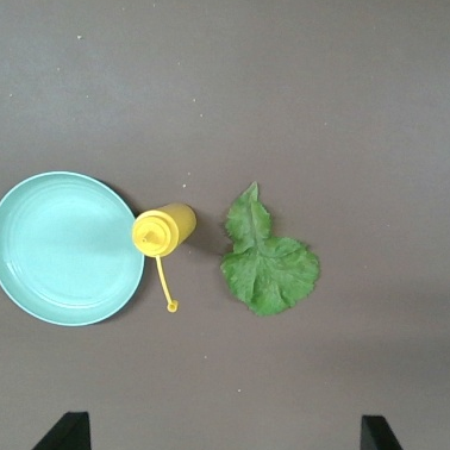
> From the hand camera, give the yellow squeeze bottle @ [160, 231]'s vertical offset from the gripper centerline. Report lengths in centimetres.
up: 5.2 cm
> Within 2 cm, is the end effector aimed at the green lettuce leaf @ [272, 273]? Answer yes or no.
no
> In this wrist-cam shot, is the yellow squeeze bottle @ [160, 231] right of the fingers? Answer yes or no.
no
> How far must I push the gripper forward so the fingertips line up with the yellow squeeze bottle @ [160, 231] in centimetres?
roughly 29.2 cm
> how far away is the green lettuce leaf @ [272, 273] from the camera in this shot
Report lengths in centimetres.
roughly 60.1 cm
